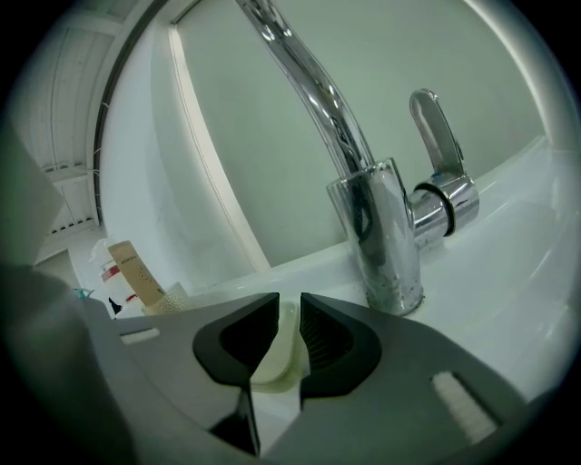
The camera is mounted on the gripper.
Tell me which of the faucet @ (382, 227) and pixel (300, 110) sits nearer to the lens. faucet @ (382, 227)
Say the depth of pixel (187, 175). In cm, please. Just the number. 24.1
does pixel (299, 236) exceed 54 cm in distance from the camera No.
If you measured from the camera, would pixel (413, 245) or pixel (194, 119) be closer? pixel (413, 245)
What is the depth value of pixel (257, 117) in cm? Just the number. 26.9
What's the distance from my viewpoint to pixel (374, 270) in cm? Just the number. 8.0
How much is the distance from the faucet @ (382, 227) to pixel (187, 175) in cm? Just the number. 34.6
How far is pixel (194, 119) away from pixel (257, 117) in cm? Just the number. 20.5
